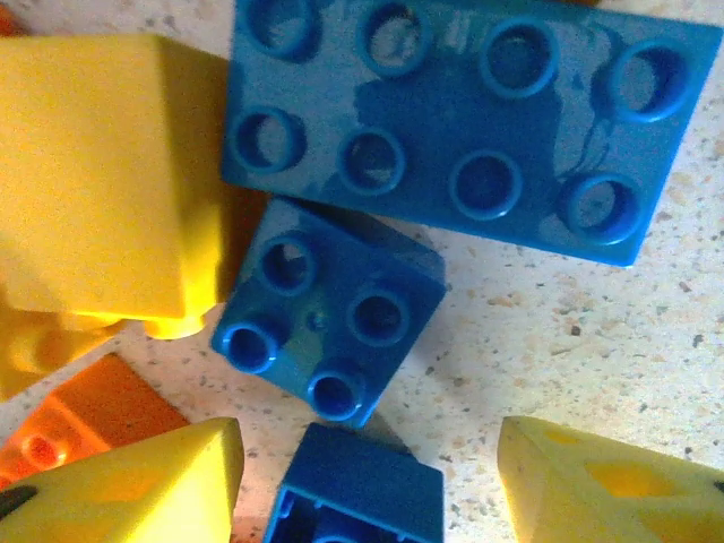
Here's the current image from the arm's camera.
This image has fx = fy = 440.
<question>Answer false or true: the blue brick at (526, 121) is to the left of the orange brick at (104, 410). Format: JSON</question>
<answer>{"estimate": "false"}</answer>
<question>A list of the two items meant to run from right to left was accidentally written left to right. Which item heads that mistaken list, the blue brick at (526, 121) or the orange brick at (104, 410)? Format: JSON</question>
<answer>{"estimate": "the orange brick"}</answer>
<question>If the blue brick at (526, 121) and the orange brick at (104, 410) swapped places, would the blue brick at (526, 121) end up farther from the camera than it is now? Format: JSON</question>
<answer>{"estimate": "yes"}</answer>
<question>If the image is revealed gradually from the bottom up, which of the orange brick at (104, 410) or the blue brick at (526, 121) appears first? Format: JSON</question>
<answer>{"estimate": "the orange brick"}</answer>
